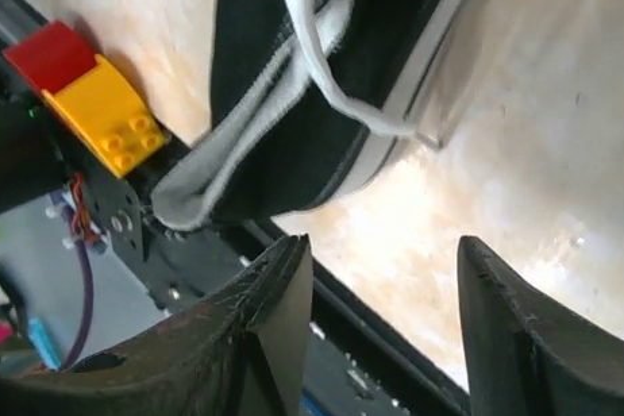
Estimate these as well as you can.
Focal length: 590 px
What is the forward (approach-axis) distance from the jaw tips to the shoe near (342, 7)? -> 2.7 cm ahead.
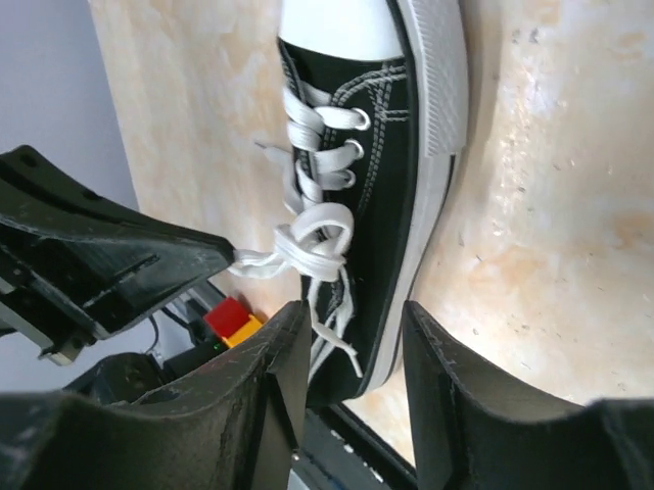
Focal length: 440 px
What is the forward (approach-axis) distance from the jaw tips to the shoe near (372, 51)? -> 7.6 cm ahead.
